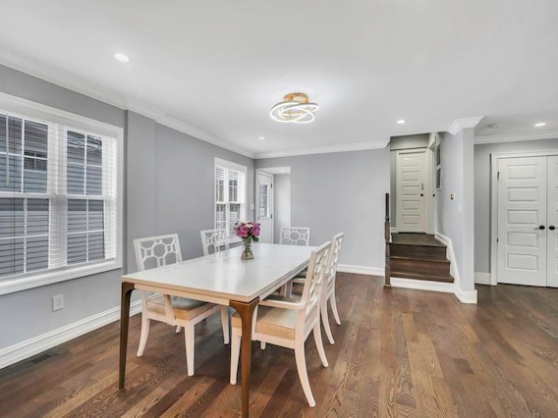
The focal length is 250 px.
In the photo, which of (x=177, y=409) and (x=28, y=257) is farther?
(x=28, y=257)

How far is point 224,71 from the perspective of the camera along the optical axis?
2203 millimetres

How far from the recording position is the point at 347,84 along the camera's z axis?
242 cm

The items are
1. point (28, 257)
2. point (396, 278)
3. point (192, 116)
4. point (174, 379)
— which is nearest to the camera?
point (174, 379)

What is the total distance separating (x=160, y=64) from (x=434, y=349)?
3464mm

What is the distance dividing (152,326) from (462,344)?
3.09 m

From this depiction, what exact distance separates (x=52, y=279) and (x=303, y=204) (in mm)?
3995

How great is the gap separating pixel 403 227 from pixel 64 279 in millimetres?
5651

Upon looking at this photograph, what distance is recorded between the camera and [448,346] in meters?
2.28

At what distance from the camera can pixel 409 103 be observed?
9.42 ft

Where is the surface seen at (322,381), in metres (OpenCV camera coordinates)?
(0.32, 1.26, 1.82)

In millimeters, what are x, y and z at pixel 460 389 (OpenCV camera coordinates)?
(1272, 1264, 1740)

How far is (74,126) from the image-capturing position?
2431 mm

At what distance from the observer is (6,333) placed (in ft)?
6.50

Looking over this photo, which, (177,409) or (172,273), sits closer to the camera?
(177,409)

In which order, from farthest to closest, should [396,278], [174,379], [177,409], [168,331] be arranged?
[396,278] → [168,331] → [174,379] → [177,409]

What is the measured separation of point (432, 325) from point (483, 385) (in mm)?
939

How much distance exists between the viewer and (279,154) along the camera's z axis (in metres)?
5.42

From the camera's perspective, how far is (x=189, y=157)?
152 inches

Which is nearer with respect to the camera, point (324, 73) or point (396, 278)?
point (324, 73)

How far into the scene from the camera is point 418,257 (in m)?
4.11

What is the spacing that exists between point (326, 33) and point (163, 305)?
2.35 meters

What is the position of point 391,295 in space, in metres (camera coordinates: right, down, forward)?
(1.63, 1.26, 3.59)
